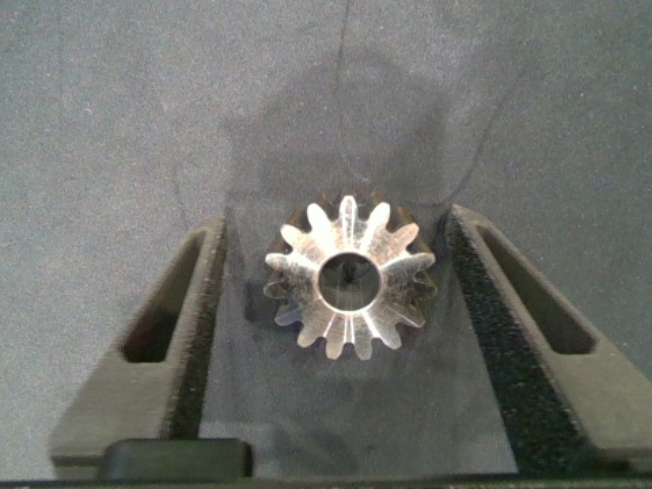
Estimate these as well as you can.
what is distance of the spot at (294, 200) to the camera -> Maybe 0.127 meters.
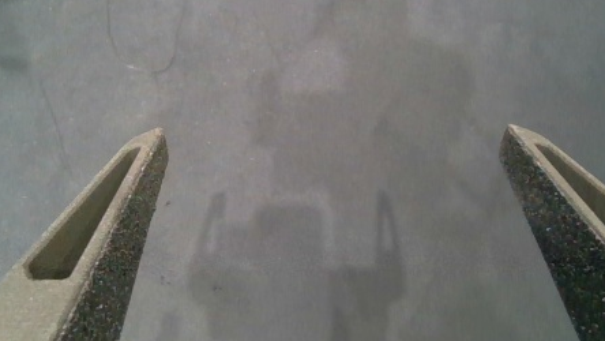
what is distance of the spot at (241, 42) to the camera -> Maybe 0.281 meters.
